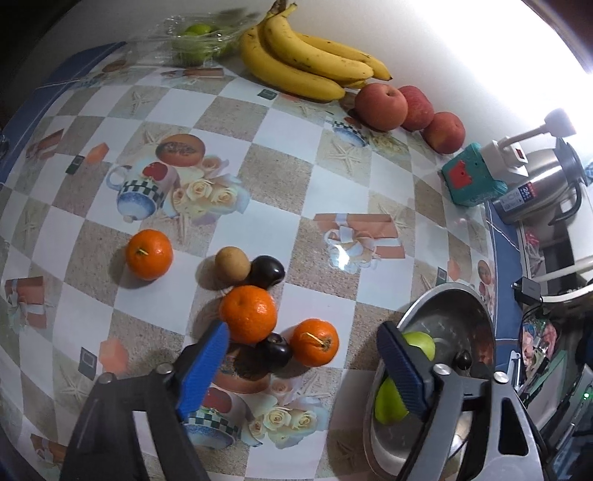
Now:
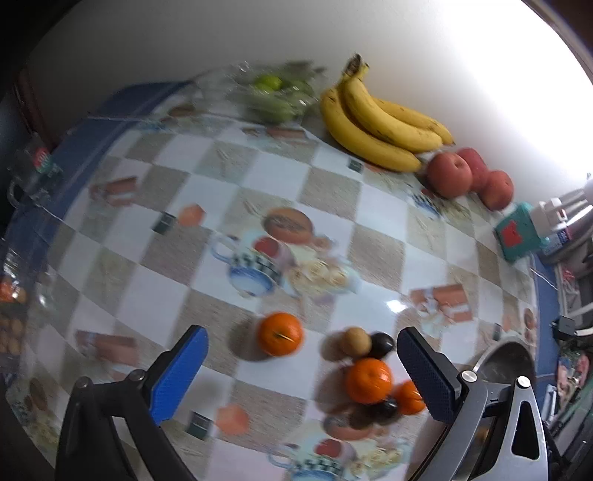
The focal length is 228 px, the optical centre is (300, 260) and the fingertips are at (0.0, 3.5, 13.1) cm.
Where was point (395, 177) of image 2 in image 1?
[314, 105]
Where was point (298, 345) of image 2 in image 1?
[166, 266]
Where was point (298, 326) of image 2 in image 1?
[166, 244]
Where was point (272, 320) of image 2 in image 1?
[138, 237]
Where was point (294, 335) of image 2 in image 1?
[157, 252]
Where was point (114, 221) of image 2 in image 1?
[40, 173]
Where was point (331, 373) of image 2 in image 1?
[209, 304]
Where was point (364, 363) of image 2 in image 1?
[238, 289]
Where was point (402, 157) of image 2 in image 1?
[321, 84]
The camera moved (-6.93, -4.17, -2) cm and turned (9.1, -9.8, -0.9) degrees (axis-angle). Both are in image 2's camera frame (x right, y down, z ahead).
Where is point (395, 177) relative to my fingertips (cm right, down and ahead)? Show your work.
Match in image 1: (314, 105)
Lens distortion: too large to triangulate
Estimated depth ≈ 28.7 cm
Right of the camera ≈ 13.4 cm
Down from the camera ≈ -11.8 cm
From the fingertips = (right, down, depth) - fingertips = (13.4, -11.8, 28.7) - (0.0, 3.5, 13.1) = (13.4, -15.3, 15.6) cm
Between the fingers? no
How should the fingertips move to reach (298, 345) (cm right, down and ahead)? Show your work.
Match in image 1: (166, 266)
Lens distortion: too large to triangulate
Estimated depth ≈ 16.7 cm
Right of the camera ≈ -0.2 cm
Down from the camera ≈ 6.5 cm
From the fingertips = (right, down, depth) - fingertips = (-0.2, 6.5, 16.7) - (0.0, 3.5, 13.1) = (-0.2, 3.0, 3.6) cm
Between the fingers? no
